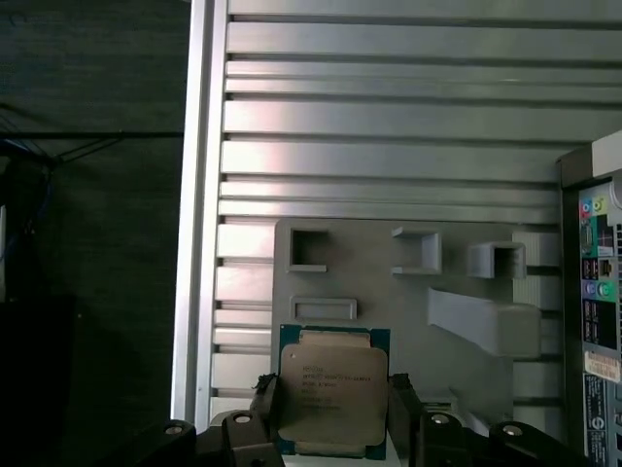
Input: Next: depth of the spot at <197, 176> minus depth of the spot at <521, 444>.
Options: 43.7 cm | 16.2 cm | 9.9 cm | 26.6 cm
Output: 26.6 cm
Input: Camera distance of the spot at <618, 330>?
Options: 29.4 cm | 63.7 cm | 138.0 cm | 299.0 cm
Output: 29.4 cm
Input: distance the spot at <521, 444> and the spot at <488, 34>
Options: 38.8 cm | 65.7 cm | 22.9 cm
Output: 38.8 cm
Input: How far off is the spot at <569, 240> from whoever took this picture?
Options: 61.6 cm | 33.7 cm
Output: 33.7 cm
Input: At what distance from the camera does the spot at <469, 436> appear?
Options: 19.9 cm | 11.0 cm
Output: 11.0 cm
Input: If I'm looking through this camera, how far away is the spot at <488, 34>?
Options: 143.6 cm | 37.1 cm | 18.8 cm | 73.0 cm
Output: 37.1 cm
